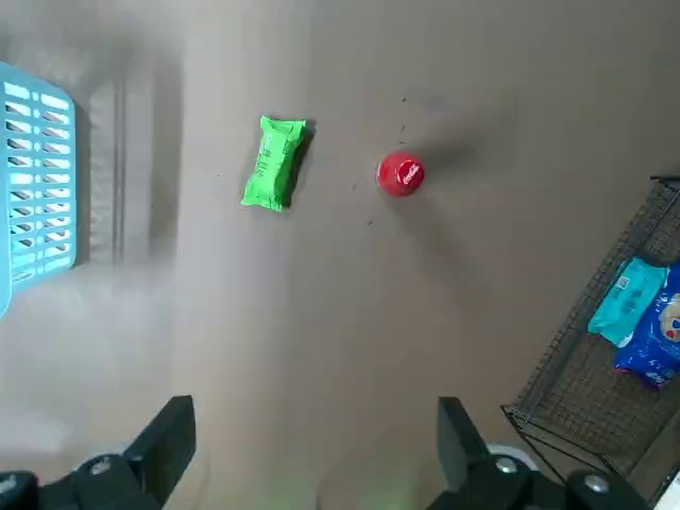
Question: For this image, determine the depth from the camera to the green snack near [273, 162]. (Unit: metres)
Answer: It's 0.54 m away.

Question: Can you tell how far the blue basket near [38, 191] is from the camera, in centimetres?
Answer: About 49 cm from the camera.

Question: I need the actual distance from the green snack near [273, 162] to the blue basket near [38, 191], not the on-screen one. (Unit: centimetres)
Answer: Just about 29 cm.

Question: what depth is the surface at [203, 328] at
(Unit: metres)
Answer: Around 0.62 m.

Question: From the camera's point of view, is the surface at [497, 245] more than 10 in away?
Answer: Yes.

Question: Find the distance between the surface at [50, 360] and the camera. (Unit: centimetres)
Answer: It's about 63 cm away.

